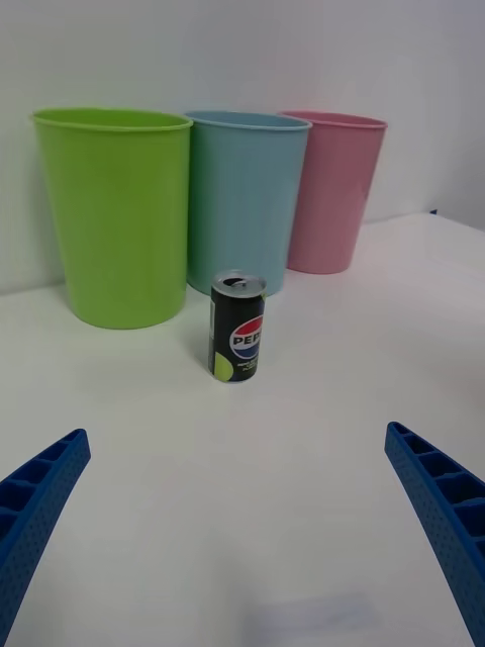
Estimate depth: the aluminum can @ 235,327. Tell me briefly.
37.0 centimetres, roughly.
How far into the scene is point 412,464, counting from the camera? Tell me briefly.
It's roughly 13.1 centimetres from the lens.
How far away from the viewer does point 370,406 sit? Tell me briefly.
Estimated at 38.5 centimetres.
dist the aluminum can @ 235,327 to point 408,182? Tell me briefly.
My estimate is 73.3 centimetres.
